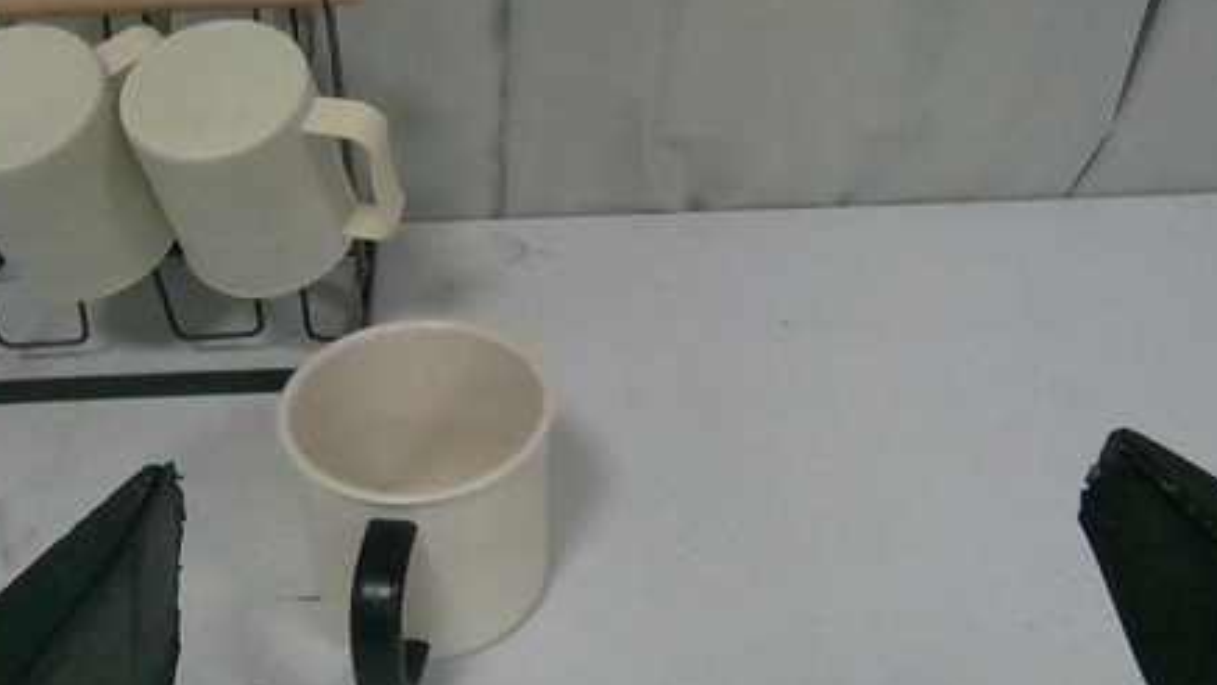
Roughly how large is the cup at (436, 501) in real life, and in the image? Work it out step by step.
Real size ≈ 11.8 cm
Endpoints: (393, 324), (472, 649)
Size in pixels = √((472 - 393)² + (649 - 324)²) = 334 px
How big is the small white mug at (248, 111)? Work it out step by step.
Real size ≈ 11.6 cm
Endpoints: (207, 24), (325, 274)
Size in pixels = √((325 - 207)² + (274 - 24)²) = 276 px
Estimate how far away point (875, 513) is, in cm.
44.0
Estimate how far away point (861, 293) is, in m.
0.569
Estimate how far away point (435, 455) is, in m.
0.453
